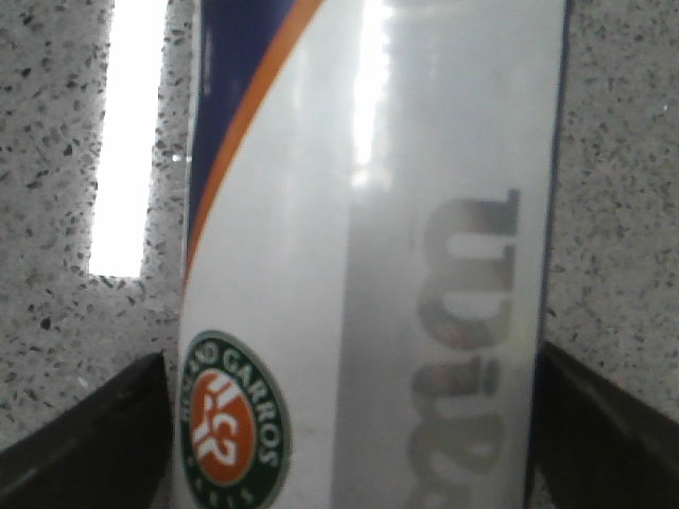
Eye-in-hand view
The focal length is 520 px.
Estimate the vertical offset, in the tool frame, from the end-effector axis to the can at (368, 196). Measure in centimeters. Estimate: 5 cm up.
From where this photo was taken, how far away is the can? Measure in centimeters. The can sits about 7 cm away.
